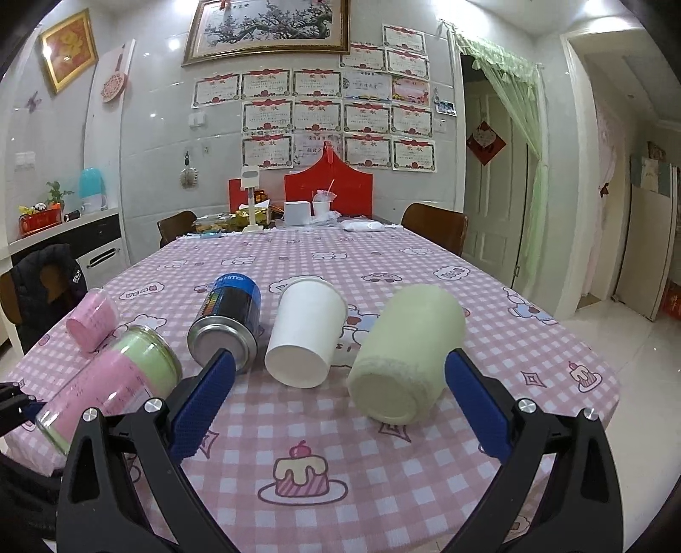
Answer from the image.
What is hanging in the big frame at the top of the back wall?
A picture of a blossoming tree

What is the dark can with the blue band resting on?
A checked tablecloth

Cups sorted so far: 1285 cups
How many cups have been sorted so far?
So far, 1285 cups have been sorted.

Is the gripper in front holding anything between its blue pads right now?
No, nothing

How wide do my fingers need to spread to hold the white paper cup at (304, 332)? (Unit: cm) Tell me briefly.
The white paper cup at (304, 332) is approximately 5.6 cm in width.

